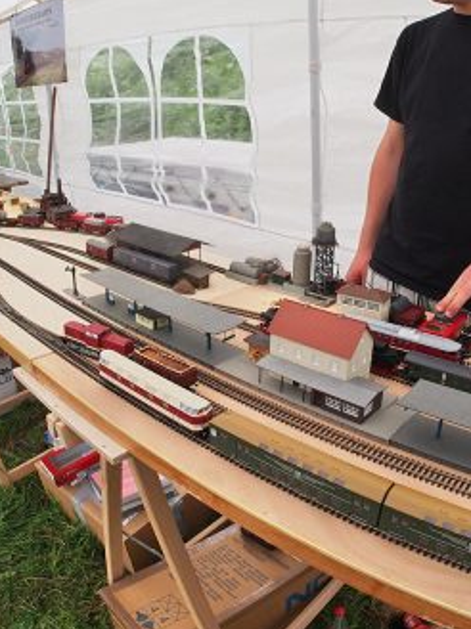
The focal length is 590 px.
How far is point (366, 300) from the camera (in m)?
2.707
